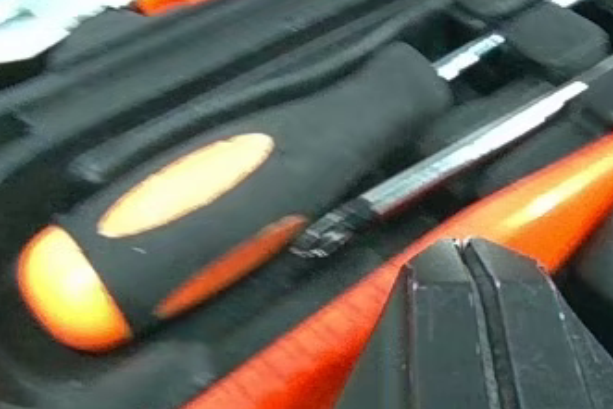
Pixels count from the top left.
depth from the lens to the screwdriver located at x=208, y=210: 11.2 centimeters
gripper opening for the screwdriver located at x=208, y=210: 2.2 centimeters
